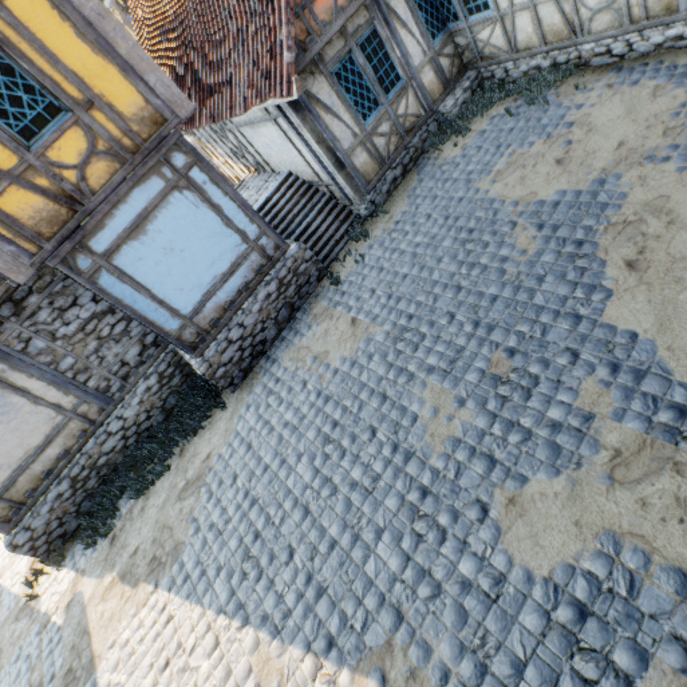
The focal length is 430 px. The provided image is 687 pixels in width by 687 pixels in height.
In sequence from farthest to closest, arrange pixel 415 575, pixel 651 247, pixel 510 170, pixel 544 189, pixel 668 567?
pixel 510 170, pixel 544 189, pixel 651 247, pixel 415 575, pixel 668 567

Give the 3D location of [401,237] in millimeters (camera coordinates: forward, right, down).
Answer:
(8730, 1214, -2218)

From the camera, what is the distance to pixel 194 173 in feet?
25.2

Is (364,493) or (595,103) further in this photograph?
(595,103)

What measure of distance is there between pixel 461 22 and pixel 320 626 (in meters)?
11.8

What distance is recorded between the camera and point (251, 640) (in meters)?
5.84

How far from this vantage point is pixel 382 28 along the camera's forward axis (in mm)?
8630

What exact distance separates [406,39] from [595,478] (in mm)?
9431

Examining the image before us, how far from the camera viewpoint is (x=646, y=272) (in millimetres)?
5227

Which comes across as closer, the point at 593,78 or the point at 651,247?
the point at 651,247

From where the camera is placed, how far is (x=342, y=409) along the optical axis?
7.10 m

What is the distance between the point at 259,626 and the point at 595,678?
157 inches

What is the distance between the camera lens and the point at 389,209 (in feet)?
31.5

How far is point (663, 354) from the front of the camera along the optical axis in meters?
4.62

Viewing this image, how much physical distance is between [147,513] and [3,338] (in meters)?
4.18

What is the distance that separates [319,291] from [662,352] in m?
6.43

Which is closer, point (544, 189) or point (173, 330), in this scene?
point (544, 189)

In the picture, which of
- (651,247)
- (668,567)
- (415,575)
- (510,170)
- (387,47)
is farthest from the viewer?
(387,47)

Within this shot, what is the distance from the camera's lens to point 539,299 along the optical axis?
5.97 meters

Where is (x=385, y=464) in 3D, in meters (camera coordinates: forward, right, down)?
(6.05, 0.60, 1.66)

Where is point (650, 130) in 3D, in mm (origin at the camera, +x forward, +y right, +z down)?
(6385, 4900, -3405)

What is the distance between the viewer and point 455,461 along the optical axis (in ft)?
17.9

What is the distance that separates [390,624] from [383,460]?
1.90 m
